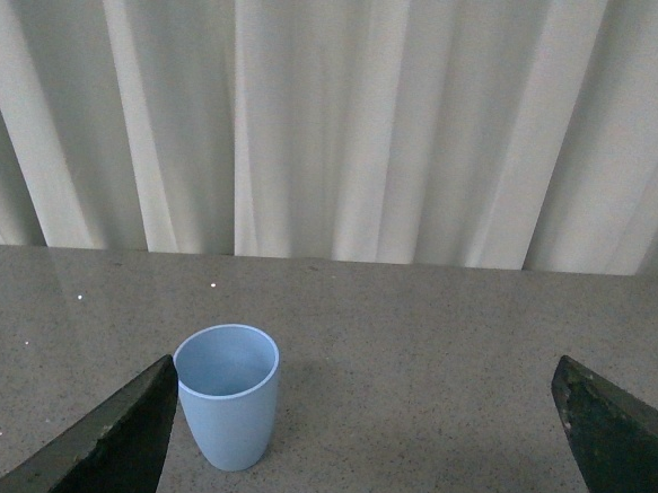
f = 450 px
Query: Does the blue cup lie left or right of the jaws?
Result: left
